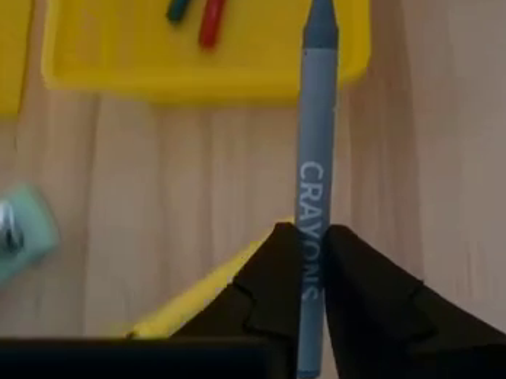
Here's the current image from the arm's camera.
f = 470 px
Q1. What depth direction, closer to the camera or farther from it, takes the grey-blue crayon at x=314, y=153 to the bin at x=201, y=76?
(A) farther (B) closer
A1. (A) farther

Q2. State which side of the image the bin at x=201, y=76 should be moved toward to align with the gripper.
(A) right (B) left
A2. (A) right

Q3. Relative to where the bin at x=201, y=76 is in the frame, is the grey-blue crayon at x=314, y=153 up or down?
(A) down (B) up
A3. (A) down

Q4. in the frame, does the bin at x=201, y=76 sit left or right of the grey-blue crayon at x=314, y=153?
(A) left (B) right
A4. (A) left

